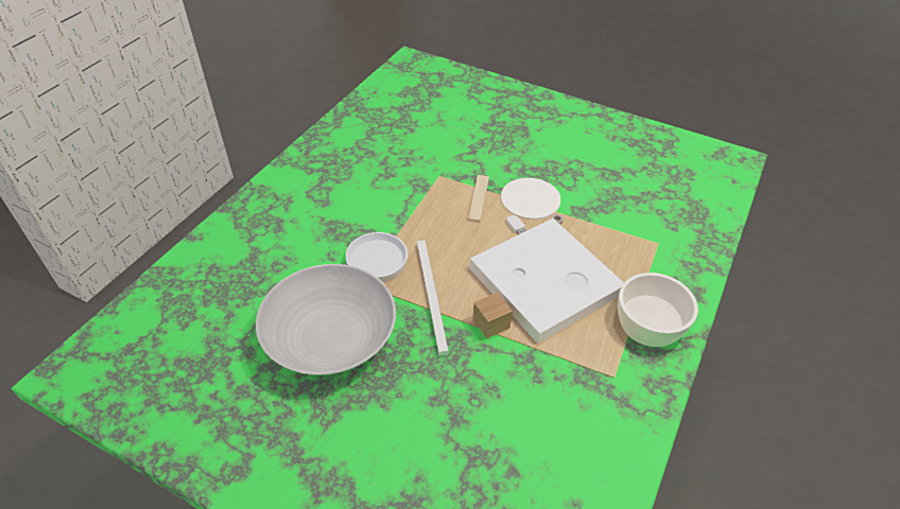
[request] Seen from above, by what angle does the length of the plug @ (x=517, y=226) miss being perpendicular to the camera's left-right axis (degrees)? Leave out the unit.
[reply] 29
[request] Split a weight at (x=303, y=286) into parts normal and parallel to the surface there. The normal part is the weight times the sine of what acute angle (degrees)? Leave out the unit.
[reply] 37
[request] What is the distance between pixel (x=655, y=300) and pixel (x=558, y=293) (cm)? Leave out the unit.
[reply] 13
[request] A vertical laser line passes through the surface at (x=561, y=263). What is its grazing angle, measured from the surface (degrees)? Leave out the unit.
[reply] 90
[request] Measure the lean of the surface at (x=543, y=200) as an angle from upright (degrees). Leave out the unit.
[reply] 90
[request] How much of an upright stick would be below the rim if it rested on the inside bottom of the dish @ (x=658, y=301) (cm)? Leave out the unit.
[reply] 4
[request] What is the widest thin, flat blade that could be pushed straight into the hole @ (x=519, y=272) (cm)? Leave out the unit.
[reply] 2
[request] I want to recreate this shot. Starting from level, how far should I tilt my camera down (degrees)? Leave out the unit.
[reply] 47
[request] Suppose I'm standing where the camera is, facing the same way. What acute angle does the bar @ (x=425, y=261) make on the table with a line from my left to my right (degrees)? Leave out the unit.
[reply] 80
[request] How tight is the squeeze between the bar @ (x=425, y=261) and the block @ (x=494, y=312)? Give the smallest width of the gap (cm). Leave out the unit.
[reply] 4
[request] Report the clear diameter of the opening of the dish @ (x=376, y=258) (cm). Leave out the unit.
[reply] 8
